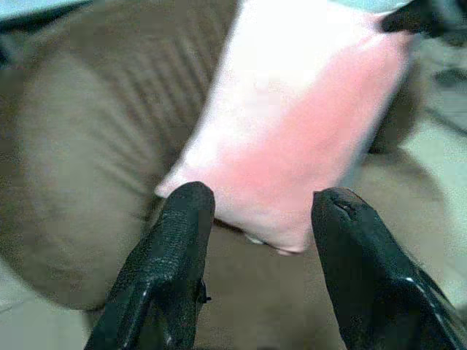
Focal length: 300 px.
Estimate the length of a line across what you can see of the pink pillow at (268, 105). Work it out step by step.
Real size ≈ 25.7 cm
Endpoints: (216, 81), (359, 148)
Size in pixels = √((359 − 216)² + (148 − 81)²) = 158 px
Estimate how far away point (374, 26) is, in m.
0.426
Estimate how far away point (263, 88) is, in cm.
45.1
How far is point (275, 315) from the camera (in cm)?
46.5
